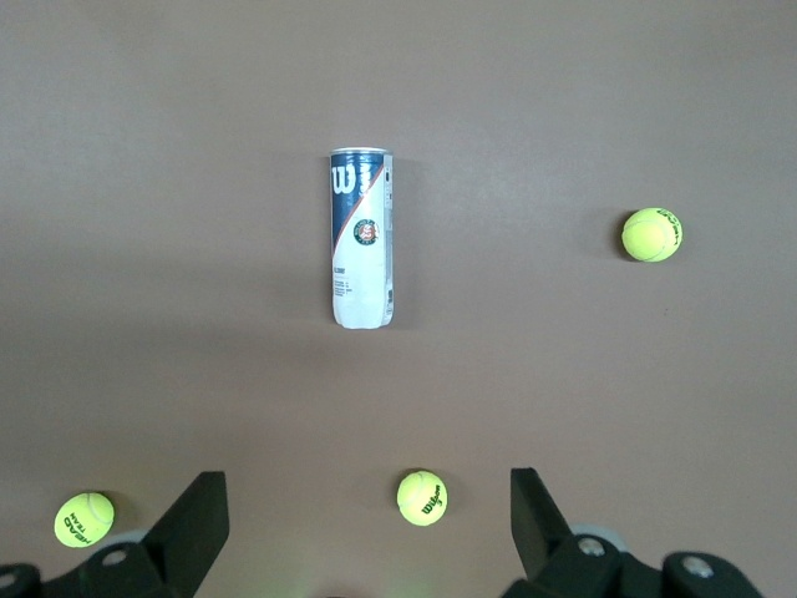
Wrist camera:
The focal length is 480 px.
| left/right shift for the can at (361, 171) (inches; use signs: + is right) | -1.2 |
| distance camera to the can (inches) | 21.3 |
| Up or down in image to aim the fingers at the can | up |
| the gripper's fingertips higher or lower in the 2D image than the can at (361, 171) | lower |
